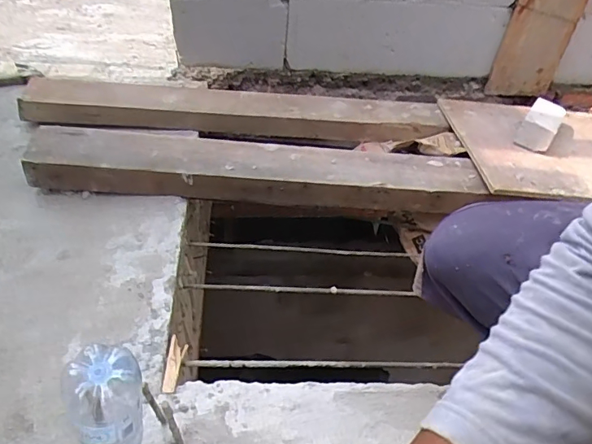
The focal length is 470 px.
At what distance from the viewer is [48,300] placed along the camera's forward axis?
2.419ft

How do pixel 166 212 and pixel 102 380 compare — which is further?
pixel 166 212

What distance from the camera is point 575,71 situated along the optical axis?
137.7 centimetres

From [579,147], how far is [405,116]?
1.393 ft

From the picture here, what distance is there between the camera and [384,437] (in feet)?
2.030

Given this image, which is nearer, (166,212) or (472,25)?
(166,212)

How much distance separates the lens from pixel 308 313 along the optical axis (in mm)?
1967

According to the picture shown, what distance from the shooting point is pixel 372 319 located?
2.102m

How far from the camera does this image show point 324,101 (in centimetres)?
117.2

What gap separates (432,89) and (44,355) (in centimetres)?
119.0

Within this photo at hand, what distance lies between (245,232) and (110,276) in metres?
0.890

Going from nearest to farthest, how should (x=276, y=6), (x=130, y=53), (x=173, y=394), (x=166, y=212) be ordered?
1. (x=173, y=394)
2. (x=166, y=212)
3. (x=276, y=6)
4. (x=130, y=53)

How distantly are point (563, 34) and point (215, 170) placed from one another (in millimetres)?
1030

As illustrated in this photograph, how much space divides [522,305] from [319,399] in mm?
416

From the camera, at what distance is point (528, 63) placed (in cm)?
133.8

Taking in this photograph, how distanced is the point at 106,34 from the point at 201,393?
1.284m

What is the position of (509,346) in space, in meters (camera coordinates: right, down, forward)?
(0.128, 0.075, 0.285)

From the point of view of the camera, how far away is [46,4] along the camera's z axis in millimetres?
1683

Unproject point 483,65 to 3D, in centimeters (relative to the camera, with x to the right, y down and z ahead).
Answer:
(61.6, -51.4, 156.8)

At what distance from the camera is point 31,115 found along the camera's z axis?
1068 mm

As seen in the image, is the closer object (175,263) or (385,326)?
(175,263)

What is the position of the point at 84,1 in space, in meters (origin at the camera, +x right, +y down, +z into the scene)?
(-0.778, -0.814, 1.748)

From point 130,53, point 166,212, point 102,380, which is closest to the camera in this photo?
point 102,380
